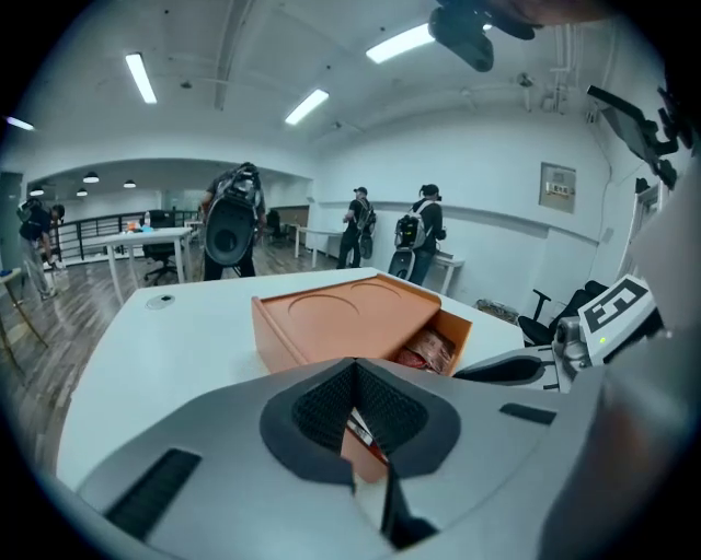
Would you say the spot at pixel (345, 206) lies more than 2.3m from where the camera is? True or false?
True.
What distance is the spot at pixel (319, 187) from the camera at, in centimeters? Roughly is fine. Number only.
410
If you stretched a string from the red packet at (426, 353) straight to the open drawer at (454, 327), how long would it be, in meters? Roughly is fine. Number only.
0.07
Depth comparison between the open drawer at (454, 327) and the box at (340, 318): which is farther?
open drawer
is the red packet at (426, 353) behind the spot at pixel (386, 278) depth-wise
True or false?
False.
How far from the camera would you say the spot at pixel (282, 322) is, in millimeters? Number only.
153
